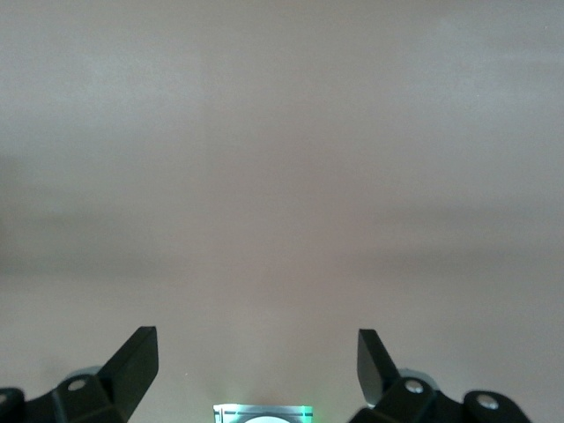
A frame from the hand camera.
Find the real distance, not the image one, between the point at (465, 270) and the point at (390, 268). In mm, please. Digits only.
130
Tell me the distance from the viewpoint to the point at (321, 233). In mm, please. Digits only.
581
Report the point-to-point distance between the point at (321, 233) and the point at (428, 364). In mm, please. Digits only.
330
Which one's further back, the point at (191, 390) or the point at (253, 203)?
point at (191, 390)
